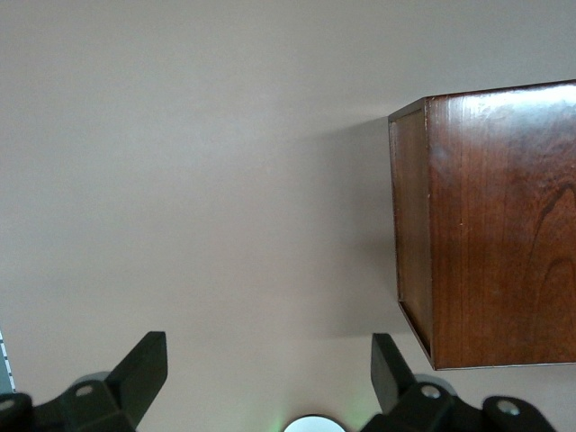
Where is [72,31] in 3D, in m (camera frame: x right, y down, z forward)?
(-0.384, -0.332, 0.607)

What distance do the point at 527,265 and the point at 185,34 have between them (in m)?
0.623

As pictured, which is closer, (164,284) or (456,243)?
(456,243)

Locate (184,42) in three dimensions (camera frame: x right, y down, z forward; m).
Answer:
(-0.184, -0.306, 0.598)

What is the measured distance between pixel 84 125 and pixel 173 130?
6.65 inches

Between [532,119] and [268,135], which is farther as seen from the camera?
[268,135]

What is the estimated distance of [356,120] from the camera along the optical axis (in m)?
0.600

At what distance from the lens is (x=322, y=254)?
25.48 inches

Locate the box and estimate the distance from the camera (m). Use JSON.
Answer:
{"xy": [490, 225], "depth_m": 0.411}

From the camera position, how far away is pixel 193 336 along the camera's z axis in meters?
0.696

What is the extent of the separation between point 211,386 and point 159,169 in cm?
44.9

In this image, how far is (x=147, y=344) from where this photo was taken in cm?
14.1

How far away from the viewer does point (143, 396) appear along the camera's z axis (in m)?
0.132

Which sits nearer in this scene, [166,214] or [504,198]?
[504,198]

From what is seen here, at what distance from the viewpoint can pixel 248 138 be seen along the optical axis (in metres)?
0.620

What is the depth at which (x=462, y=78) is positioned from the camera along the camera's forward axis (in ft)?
1.893

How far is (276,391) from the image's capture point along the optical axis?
0.707 meters

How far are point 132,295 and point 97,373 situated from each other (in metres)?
0.201
